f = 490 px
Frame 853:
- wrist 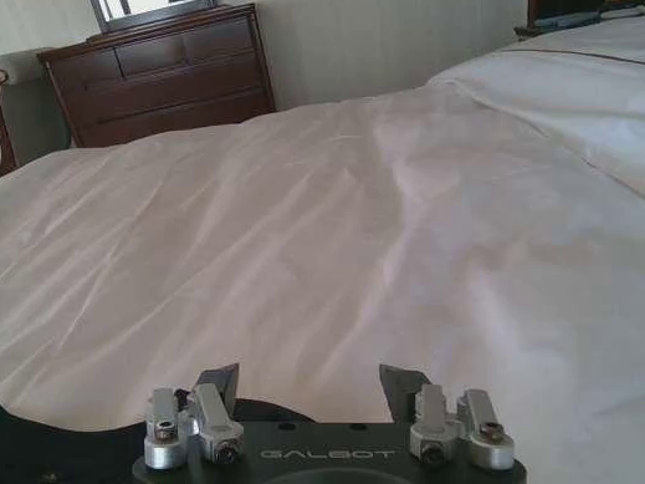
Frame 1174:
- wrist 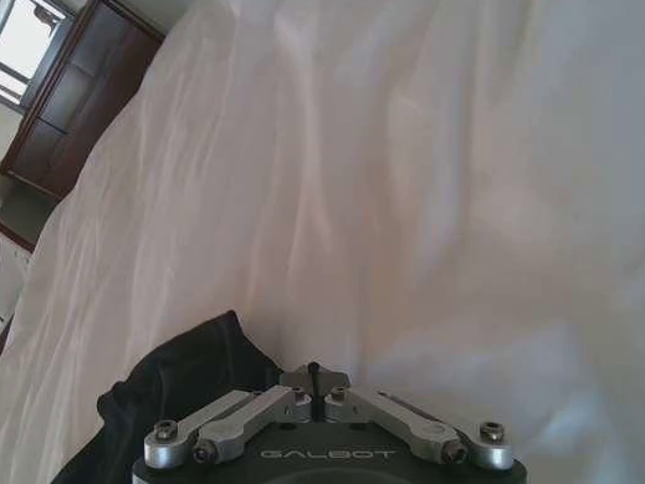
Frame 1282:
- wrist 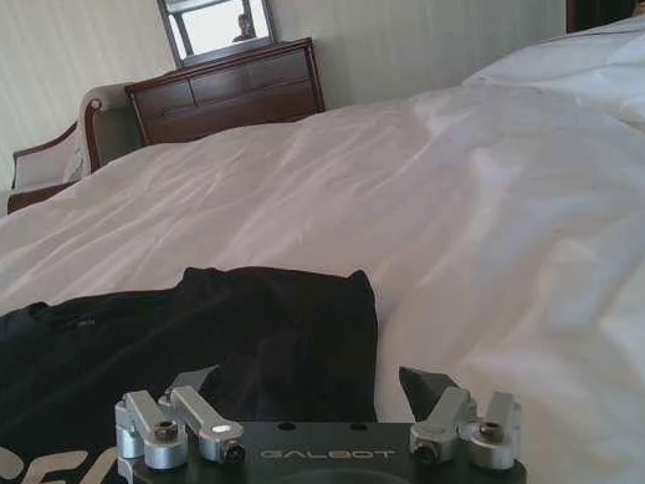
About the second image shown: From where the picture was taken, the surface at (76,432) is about 0.409 m away.
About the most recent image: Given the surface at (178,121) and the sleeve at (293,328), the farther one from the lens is the surface at (178,121).
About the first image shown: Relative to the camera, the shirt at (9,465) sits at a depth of 0.303 m.
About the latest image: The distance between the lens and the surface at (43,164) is 3.397 m.
